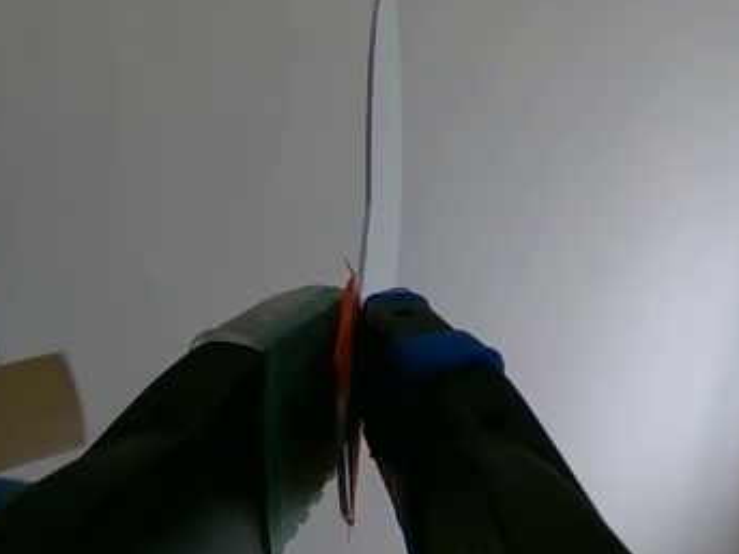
sensor-to-point at (x=404, y=97) distance: 1.08 m
the point at (x=557, y=419) distance from lens: 1.50 m
foreground pick, the point at (x=9, y=205) vs the point at (x=477, y=301): the point at (x=9, y=205)
the point at (x=9, y=205) to the point at (x=458, y=267) dist: 0.60 m
the point at (x=619, y=170) z distance from camera: 1.24 m
